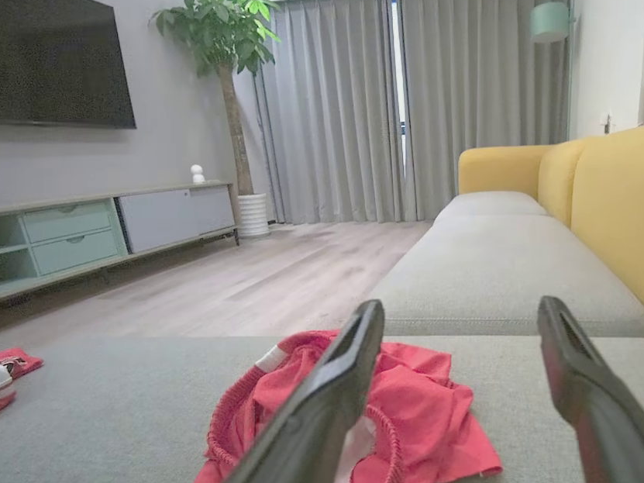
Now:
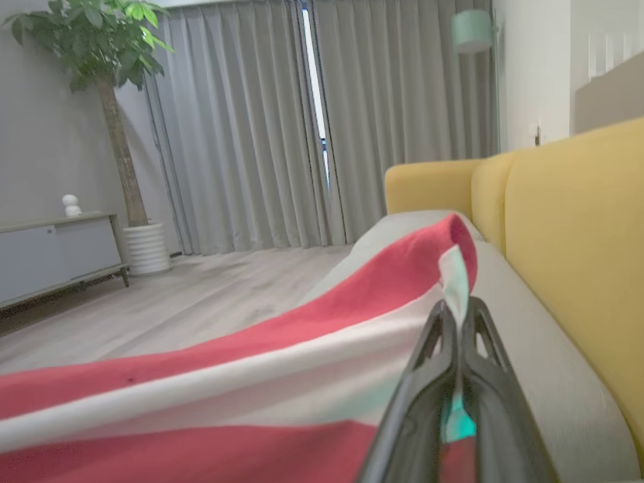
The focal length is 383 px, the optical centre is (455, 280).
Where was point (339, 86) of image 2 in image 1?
[420, 74]
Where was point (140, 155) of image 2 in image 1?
[247, 133]
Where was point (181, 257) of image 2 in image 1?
[276, 225]
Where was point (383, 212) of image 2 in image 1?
[454, 192]
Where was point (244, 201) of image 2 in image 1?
[331, 178]
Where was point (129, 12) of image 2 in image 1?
[247, 7]
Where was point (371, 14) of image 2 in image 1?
[454, 5]
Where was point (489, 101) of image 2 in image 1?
[560, 88]
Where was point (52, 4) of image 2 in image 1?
[186, 0]
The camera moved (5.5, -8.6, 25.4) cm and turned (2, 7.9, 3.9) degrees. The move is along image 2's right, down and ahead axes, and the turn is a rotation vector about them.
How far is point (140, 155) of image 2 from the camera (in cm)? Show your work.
Same point in image 1: (247, 133)
Lens distortion: too large to triangulate
Estimated depth ≈ 301.2 cm
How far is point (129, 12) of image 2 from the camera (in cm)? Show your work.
Same point in image 1: (247, 7)
Lens distortion: too large to triangulate
Estimated depth ≈ 236.0 cm
